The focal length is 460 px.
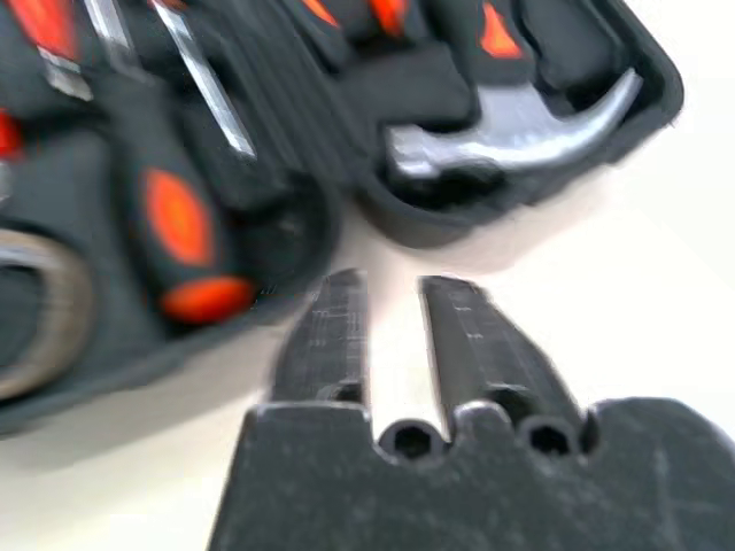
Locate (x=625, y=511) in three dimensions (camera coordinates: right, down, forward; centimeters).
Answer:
(2.7, 2.5, 4.6)

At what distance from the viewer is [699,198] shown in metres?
0.204

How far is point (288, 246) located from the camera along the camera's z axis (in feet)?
0.501

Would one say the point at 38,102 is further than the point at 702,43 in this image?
No

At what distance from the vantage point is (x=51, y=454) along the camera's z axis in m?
0.135

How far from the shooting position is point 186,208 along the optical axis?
0.146 m

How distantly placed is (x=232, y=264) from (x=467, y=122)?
103mm

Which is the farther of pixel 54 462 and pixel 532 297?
pixel 532 297

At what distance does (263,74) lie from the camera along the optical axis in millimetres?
168

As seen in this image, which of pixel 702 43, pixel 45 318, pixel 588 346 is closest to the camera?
pixel 45 318

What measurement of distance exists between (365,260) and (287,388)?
10.7 centimetres

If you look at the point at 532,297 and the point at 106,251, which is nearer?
the point at 106,251

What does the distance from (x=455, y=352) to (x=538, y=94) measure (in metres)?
0.144

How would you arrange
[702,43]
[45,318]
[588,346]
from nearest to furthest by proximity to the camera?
[45,318], [588,346], [702,43]

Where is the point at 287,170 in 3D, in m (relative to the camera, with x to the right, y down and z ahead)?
(-0.026, -0.036, 0.158)

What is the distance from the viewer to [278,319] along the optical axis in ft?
0.449

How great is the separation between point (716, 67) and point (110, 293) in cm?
30.8

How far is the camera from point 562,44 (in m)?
0.185

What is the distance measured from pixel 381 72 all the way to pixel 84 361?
0.473ft

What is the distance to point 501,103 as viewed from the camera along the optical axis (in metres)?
0.178

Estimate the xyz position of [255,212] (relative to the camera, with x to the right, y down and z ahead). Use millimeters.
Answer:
(-36, -21, 156)

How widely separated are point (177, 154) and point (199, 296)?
5.4 centimetres

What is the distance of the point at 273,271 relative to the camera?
15.1cm
